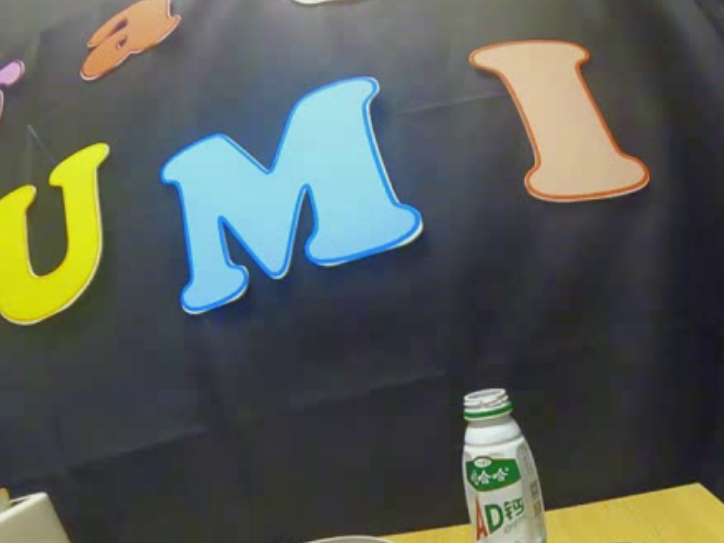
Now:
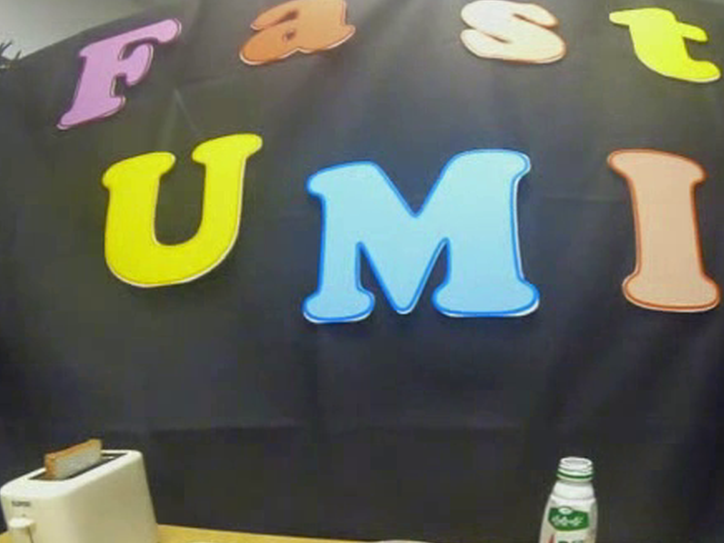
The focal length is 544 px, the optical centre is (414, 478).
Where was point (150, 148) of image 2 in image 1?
[14, 185]
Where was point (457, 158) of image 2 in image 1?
[302, 102]
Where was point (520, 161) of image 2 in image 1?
[368, 85]
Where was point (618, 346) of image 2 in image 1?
[538, 254]
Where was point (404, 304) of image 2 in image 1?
[278, 267]
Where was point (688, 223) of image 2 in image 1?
[583, 103]
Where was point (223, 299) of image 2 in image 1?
[106, 315]
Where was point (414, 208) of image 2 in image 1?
[267, 165]
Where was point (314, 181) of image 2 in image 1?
[167, 171]
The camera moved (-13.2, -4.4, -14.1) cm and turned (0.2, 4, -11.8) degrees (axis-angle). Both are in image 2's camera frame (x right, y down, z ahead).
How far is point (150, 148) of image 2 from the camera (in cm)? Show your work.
In image 1: (14, 185)
Lens distortion: too large to triangulate
Estimated depth ≈ 70.8 cm
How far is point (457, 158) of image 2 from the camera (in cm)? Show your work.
In image 1: (302, 102)
Lens distortion: too large to triangulate
Estimated depth ≈ 67.7 cm
